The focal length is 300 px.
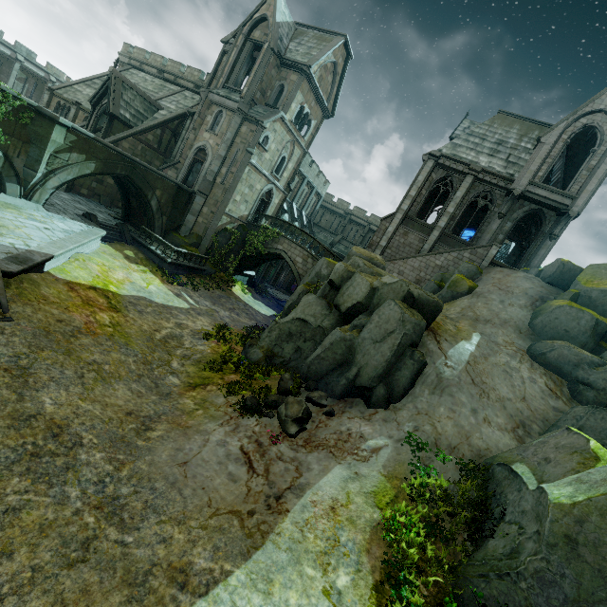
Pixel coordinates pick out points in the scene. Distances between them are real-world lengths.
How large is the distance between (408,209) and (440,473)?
71.7 feet

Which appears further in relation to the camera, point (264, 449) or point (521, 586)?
point (264, 449)

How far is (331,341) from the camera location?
39.2 feet

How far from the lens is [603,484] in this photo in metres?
6.06

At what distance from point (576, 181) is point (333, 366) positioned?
899 inches

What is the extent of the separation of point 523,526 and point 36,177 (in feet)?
78.5

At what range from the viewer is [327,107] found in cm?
2897

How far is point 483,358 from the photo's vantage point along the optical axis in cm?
1280

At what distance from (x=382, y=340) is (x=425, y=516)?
520 cm

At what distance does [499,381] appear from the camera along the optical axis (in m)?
11.9

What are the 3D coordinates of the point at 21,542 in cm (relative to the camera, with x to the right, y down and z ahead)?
(-458, 387, 493)

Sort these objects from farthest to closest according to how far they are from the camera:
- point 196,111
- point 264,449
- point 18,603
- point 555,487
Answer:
point 196,111 → point 264,449 → point 555,487 → point 18,603

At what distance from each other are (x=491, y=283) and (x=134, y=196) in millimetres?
26161

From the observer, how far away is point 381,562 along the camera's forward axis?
6453mm

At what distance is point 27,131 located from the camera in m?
14.9

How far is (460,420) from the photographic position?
1009cm

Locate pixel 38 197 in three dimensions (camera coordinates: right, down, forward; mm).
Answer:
(-14439, -5760, 16531)

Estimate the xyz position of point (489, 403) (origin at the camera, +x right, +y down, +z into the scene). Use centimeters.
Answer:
(670, 360, 1091)

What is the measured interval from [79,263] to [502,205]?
2837 centimetres

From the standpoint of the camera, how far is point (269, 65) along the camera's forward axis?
24.7 meters

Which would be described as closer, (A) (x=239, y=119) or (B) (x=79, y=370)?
(B) (x=79, y=370)

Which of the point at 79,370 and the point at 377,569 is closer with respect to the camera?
the point at 377,569

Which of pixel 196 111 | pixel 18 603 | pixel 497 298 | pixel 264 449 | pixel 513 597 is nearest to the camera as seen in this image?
pixel 18 603
